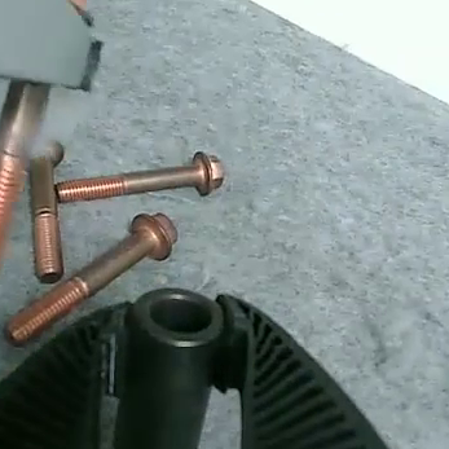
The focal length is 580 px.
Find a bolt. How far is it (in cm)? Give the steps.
Location: (154, 234)
Opposite edges: (8, 323), (172, 224)
Size in pixels = sqrt((172 - 8)^2 + (323 - 224)^2) = 192 px
Actual size: about 7.1 cm
Depth = focal length * actual size / size in pixels = 580 * 7.1 / 192 = 21.4 cm
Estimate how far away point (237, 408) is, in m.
0.19
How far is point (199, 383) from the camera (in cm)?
11.4
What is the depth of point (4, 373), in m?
0.18
